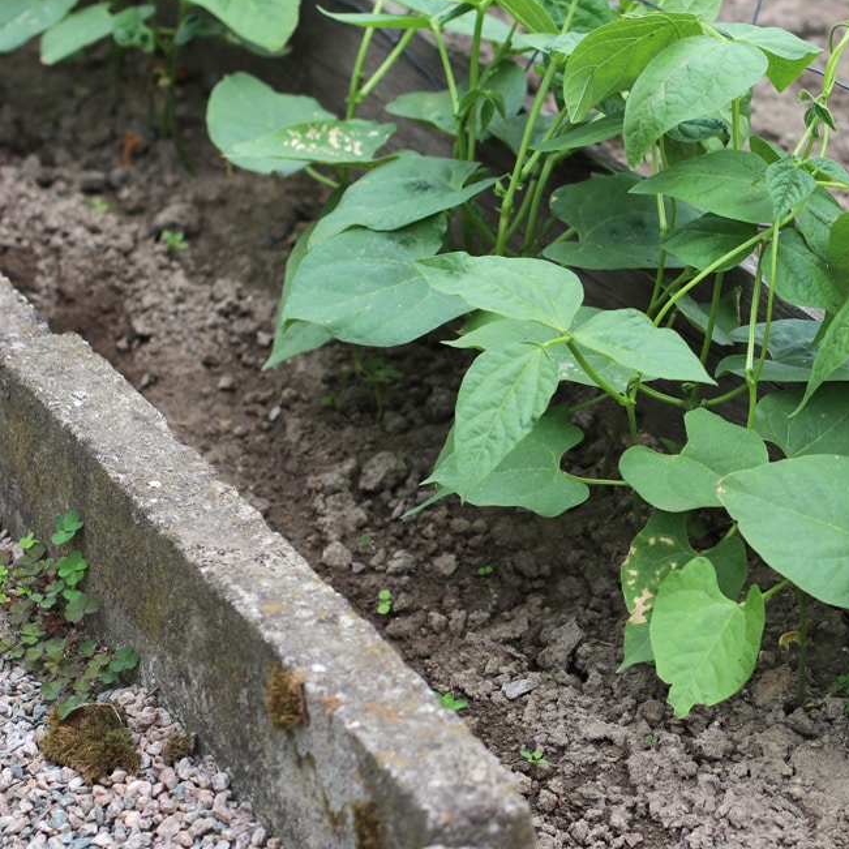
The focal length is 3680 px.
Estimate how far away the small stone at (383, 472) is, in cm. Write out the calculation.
Edges: (360, 472), (408, 472)
Real size: about 2.7 cm
Size in pixels = 408 - 360 = 48 px
Distance from the camera = focal length * real size / size in pixels = 3680 * 2.7 / 48 = 207.0 cm
